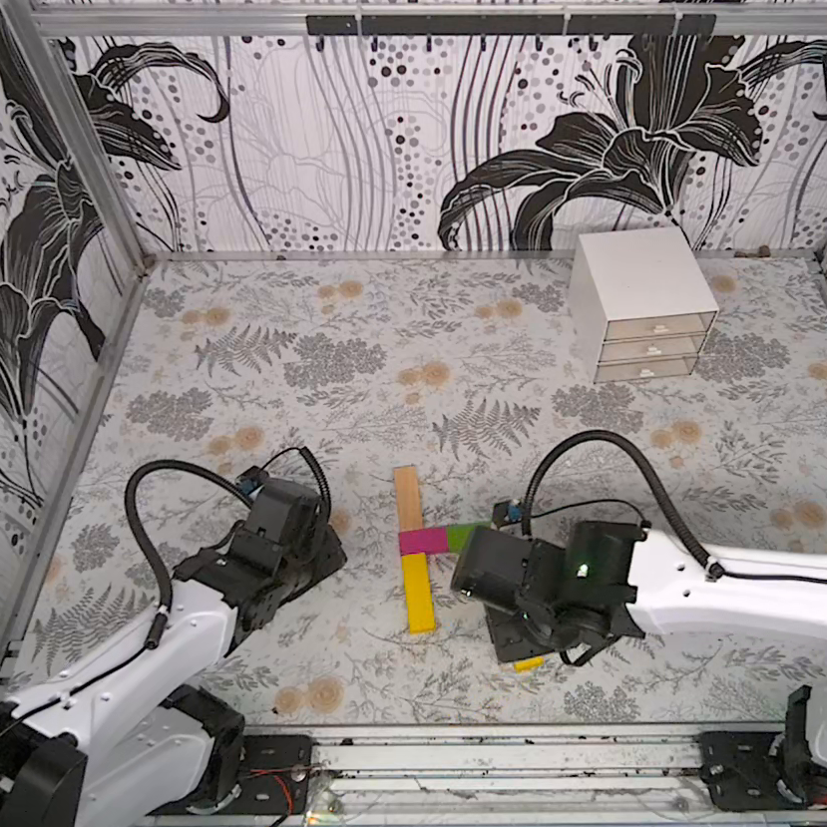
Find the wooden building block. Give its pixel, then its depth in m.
(408, 486), 0.956 m
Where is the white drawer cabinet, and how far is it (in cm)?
(643, 303), 98.1 cm
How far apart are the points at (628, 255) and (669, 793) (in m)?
0.65
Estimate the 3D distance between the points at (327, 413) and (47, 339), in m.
0.40
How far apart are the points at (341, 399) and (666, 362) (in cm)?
47.7
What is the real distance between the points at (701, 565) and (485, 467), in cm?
49.6
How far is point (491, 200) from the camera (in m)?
1.19
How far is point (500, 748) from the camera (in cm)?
77.7
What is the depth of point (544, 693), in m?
0.81
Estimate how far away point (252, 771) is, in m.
0.75
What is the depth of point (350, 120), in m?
1.08
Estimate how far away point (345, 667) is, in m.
0.83
